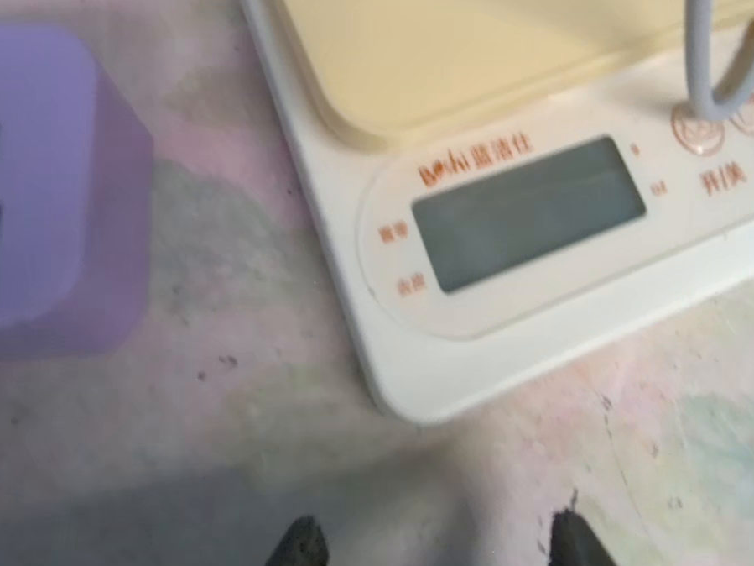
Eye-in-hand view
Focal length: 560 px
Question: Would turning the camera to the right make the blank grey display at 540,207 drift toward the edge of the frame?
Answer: no

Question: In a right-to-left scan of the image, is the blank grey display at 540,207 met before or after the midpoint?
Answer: before

